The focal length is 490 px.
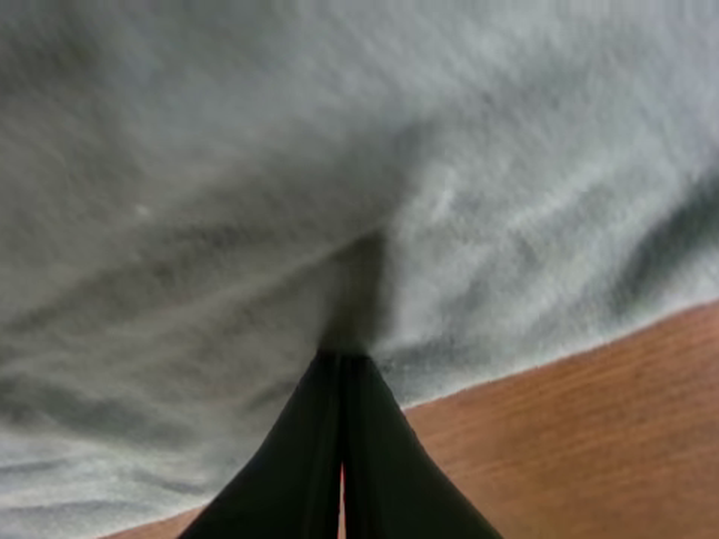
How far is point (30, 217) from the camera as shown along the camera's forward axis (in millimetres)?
83

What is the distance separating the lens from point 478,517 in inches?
2.00

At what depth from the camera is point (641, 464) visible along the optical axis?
0.10 m

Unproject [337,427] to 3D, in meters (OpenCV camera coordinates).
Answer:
(-0.003, 0.025, 0.077)

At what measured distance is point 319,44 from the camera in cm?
6.5

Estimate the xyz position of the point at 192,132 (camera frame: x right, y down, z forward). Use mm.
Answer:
(-26, -21, 73)

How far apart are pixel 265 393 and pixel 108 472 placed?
0.179 ft

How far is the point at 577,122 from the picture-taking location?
6.8cm

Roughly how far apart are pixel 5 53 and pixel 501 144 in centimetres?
7.2

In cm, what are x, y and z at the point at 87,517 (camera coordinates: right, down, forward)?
(-7.6, 7.0, 13.3)

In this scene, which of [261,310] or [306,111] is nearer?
[306,111]

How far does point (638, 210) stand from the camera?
7.4cm

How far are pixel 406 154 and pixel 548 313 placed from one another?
3.7 centimetres

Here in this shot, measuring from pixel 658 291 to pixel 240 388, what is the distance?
0.08 meters

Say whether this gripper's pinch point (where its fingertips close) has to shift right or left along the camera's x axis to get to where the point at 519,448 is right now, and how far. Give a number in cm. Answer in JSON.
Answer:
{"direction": "right", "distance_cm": 3.7}

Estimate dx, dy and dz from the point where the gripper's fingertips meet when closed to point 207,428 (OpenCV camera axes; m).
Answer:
(-0.031, 0.002, 0.014)

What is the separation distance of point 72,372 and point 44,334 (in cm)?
1.1

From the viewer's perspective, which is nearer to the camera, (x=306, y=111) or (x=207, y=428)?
(x=306, y=111)

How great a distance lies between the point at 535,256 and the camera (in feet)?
0.26

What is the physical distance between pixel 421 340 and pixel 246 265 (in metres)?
0.04

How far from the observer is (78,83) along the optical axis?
6.9cm

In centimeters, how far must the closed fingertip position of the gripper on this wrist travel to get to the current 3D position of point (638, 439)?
5.8

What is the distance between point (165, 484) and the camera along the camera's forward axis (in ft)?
0.40
